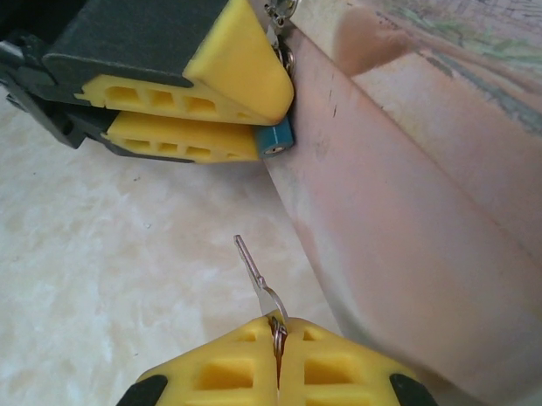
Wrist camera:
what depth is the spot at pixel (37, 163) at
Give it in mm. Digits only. 342
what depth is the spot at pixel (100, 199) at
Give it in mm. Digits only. 284
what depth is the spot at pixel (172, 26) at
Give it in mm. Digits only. 97
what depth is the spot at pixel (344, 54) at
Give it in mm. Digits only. 94
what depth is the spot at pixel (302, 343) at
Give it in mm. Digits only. 75
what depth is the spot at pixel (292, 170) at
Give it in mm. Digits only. 139
